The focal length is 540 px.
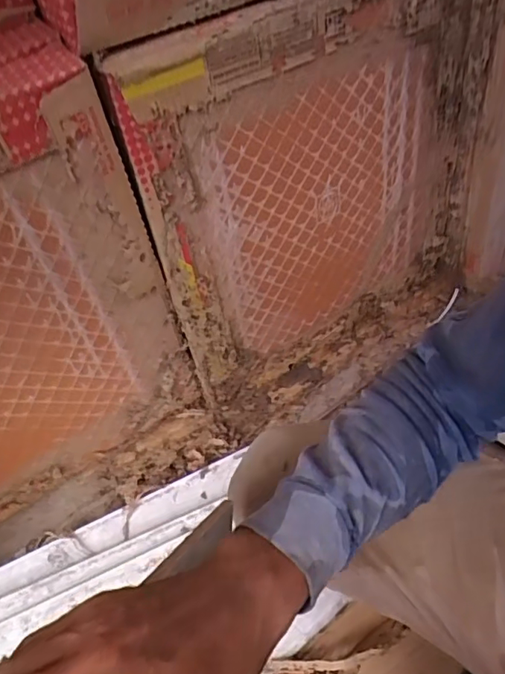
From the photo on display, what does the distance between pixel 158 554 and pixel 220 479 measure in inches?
5.38

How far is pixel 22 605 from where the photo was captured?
2.216 ft

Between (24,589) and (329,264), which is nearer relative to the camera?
(24,589)

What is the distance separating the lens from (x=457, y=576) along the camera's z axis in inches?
16.77

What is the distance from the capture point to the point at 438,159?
33.35 inches

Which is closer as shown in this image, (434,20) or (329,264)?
(434,20)

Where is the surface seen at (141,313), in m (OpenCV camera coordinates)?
(-0.143, -0.029, 0.701)

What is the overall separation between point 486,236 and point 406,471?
0.672 meters

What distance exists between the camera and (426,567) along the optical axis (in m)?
0.432

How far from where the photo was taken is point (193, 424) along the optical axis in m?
0.845

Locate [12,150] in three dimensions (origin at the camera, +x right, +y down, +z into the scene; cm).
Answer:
(-21.3, -16.5, 48.6)

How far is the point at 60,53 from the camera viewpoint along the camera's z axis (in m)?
0.497

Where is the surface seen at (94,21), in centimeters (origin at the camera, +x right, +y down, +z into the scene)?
(-14.8, -29.5, 51.7)

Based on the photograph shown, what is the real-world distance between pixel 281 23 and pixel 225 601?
55.3 centimetres

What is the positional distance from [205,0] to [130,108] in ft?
0.436

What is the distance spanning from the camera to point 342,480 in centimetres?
33.7

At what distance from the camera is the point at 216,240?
0.684 metres

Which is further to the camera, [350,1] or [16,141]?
[350,1]

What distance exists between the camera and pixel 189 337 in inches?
29.25

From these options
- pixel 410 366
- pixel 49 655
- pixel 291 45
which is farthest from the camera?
pixel 291 45

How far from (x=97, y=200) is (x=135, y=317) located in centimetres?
17.6

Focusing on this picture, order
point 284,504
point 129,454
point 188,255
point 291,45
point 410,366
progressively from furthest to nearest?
point 129,454 → point 188,255 → point 291,45 → point 410,366 → point 284,504

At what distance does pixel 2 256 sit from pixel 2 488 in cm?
35.5
